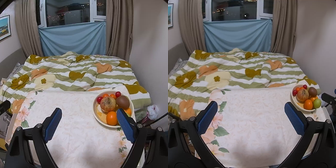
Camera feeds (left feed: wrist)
Comparing how far the point at x=80, y=152 and the point at x=125, y=36 are from the camera, the nearer is the point at x=80, y=152.
Depth comparison of the green-striped flowered quilt at x=75, y=72 and the blotchy apple at x=107, y=104: the farther is the green-striped flowered quilt.
Taking the point at x=112, y=81 as the reference, the blue cloth at x=73, y=38 is farther away by 0.574m.
From the camera's viewpoint, the closer of the flowered tablecloth at x=75, y=116 and the brown kiwi at x=122, y=101 is the brown kiwi.
Weighing the point at x=40, y=35 against the point at x=90, y=100 for camera distance, the nearer is the point at x=90, y=100.
